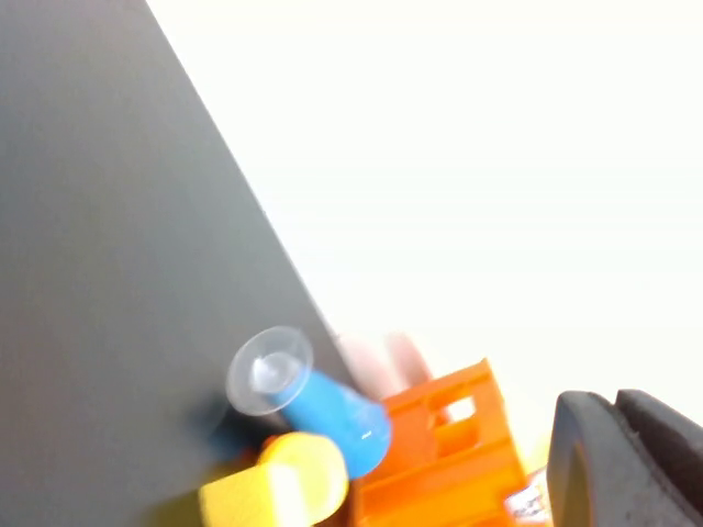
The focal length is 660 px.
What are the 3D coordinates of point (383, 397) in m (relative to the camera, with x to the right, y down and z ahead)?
(0.036, 0.125, 0.658)

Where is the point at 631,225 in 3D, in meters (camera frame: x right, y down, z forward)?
(0.252, -0.042, 0.594)

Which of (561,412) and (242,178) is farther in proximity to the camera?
(242,178)

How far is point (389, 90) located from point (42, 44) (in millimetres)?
295

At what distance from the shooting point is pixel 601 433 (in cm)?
9.4

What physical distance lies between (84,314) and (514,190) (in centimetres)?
41.2

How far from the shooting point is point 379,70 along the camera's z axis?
1.805ft

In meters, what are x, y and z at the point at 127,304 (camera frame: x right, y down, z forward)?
(-0.102, 0.015, 0.309)

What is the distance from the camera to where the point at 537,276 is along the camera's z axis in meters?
0.61

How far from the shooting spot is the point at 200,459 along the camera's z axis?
1.041 ft

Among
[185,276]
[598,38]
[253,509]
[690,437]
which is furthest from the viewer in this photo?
[598,38]

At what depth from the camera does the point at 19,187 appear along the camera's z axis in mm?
266

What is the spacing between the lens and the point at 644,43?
1.769 feet

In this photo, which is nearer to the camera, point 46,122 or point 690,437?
point 690,437

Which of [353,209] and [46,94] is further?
[353,209]

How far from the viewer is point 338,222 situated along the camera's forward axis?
1.961 ft

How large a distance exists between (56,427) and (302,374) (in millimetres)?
151

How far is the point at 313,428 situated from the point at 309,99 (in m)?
0.29

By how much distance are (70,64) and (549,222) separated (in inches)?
16.32

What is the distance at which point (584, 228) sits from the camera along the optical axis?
59.9 cm

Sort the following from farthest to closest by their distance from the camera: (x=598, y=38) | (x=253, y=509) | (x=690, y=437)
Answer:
(x=598, y=38) > (x=253, y=509) > (x=690, y=437)

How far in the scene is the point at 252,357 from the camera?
381mm

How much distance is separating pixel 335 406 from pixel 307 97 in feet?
0.92
